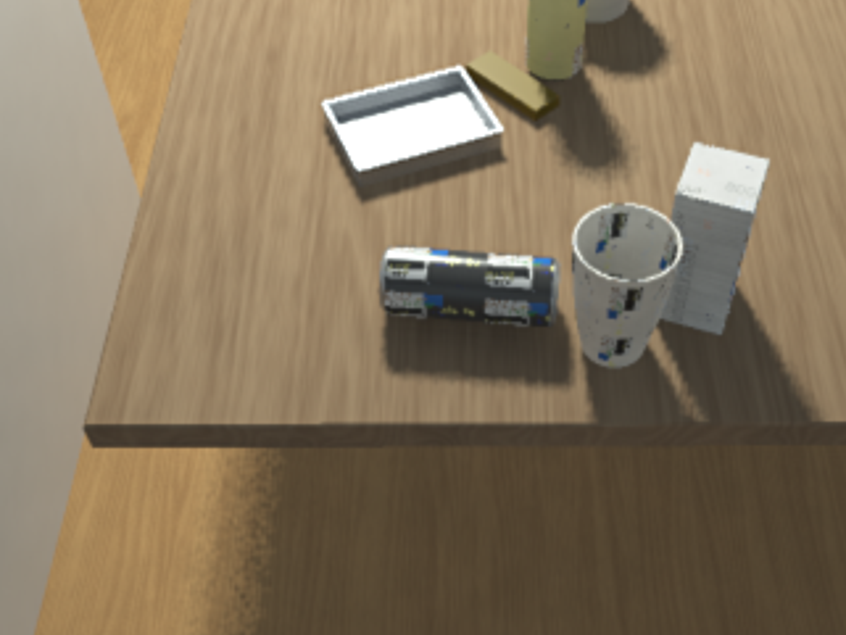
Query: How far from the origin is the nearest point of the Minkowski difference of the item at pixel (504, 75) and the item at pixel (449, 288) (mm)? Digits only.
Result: 200
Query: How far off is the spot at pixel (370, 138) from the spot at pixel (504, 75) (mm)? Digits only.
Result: 142
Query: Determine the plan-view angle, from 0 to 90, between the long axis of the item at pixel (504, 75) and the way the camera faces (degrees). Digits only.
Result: 40
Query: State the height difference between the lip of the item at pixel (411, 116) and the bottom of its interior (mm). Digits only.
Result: 18
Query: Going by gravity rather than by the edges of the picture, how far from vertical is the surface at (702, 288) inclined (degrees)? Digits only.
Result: 0
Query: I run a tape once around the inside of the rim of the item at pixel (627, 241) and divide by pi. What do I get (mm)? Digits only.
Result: 72
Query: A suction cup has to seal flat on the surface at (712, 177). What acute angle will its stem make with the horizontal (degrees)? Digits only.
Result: 90
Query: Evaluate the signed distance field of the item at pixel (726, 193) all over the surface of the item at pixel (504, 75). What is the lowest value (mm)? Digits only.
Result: 204
